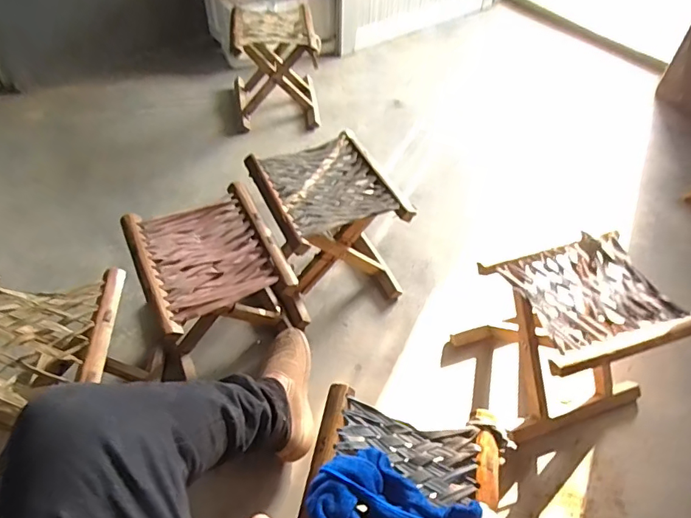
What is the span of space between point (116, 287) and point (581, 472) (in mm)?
815

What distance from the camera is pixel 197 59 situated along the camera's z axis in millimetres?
1812

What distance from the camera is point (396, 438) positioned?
0.613 meters

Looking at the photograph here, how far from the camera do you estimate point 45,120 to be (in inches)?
53.85

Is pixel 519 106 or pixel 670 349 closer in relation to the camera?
pixel 670 349

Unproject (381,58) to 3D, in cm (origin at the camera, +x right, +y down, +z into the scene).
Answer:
(12.8, -72.3, 178.4)

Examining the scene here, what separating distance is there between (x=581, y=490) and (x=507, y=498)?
12.6 cm

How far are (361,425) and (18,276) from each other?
82.7 cm

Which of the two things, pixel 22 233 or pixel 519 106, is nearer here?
pixel 22 233

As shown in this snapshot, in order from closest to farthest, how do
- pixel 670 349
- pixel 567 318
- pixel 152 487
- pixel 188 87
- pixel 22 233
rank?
pixel 152 487 → pixel 567 318 → pixel 670 349 → pixel 22 233 → pixel 188 87

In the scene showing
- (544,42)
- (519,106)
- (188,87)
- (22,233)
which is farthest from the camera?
(544,42)

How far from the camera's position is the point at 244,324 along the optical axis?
99.9 cm

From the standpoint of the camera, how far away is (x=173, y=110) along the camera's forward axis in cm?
142.7

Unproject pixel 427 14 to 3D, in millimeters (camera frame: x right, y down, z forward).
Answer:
(308, -919, 1867)

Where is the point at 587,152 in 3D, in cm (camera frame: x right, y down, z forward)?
(75.6, -33.1, 153.1)

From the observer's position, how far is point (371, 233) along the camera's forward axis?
1.166 meters

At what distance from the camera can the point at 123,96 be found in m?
1.418

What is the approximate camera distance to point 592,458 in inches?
32.48

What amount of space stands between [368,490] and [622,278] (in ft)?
1.832

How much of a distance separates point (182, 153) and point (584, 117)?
1.307 metres

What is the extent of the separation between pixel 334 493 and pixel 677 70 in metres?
1.643

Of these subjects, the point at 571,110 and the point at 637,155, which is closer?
the point at 637,155

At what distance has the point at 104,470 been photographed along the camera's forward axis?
412 millimetres
